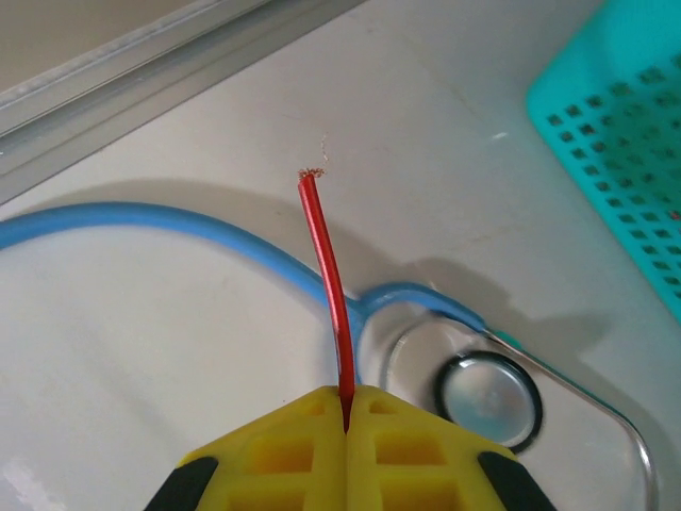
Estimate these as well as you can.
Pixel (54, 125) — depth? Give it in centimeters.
approximately 16 cm
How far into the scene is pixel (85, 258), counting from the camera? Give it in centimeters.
approximately 15 cm
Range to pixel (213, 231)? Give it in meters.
approximately 0.16 m
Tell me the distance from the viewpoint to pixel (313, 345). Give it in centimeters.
approximately 17 cm
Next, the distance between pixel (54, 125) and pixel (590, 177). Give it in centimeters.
approximately 24 cm
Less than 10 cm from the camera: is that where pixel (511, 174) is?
no
